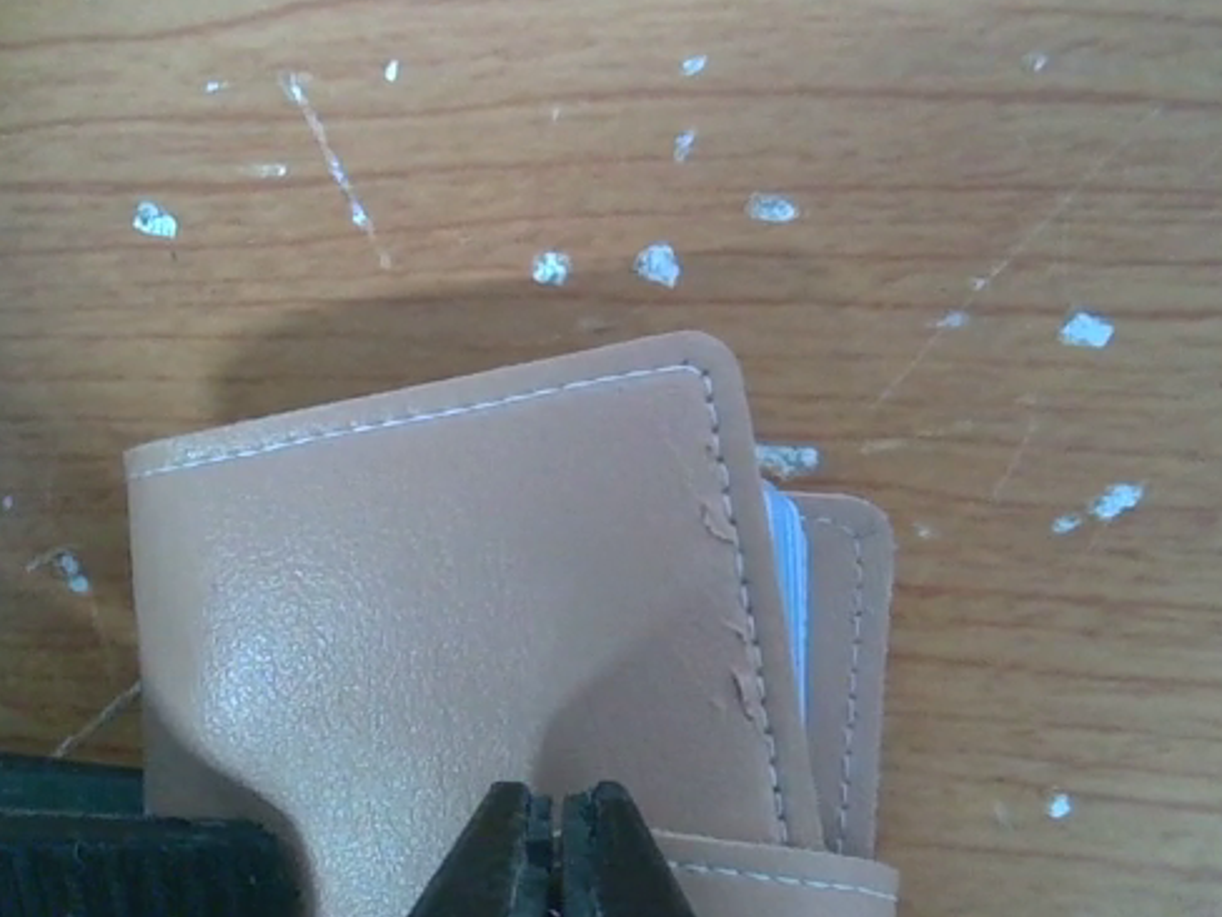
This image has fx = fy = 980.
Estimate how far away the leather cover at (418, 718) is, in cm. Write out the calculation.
Real size ≈ 7.8 cm
Opposite edges: (150, 723), (878, 712)
Size in the image = √((878 - 150)² + (723 - 712)²) = 728 px
Distance = focal length · real size / size in the image = 980 · 7.8 / 728 = 10.5 cm
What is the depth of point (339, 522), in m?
0.10
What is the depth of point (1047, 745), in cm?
10.3
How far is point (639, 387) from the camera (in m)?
0.09
